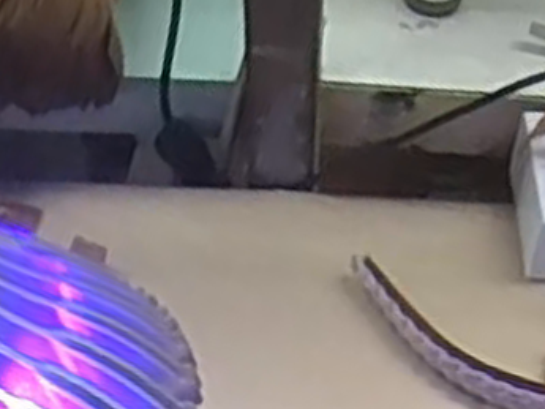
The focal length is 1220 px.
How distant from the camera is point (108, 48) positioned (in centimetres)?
51.7

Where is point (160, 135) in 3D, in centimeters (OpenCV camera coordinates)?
(-5.0, -3.1, 55.9)

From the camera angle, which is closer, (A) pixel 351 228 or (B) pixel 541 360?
(B) pixel 541 360

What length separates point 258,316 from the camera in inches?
19.57

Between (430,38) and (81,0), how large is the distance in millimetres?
160

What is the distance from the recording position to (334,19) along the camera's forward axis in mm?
571

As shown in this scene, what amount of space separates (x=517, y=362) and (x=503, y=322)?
0.068ft

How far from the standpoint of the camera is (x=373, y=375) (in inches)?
19.08

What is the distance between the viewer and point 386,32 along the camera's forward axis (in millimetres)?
568

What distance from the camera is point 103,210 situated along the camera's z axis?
0.538 m

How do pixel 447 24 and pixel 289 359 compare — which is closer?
pixel 289 359

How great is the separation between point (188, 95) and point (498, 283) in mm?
160

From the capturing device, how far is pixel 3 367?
154mm

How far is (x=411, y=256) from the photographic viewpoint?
528 mm

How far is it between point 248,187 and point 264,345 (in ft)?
0.311

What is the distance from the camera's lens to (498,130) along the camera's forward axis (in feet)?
1.809

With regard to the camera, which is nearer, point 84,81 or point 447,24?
point 84,81

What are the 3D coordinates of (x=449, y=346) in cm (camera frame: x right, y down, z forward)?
(6.9, 5.6, 47.4)

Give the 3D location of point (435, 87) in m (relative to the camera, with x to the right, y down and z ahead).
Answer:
(0.073, -0.053, 0.548)

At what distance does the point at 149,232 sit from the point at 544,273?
0.555 ft

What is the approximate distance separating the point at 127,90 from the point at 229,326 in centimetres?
12.3
